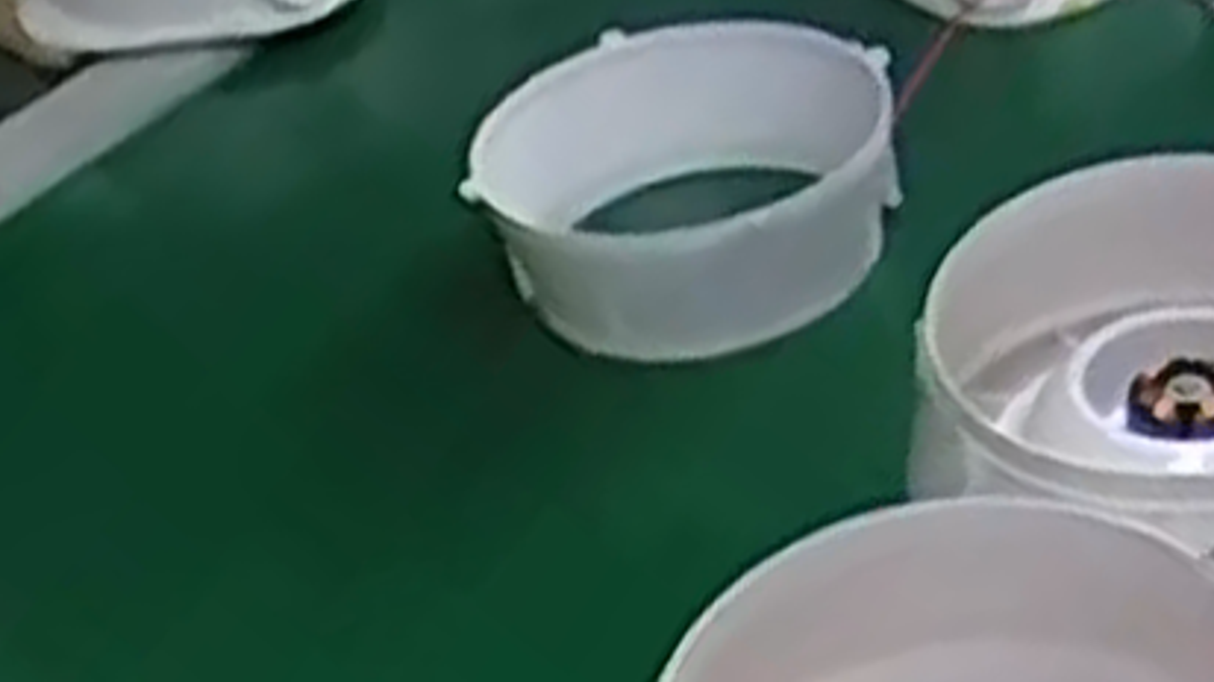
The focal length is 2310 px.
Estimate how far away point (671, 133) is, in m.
0.700
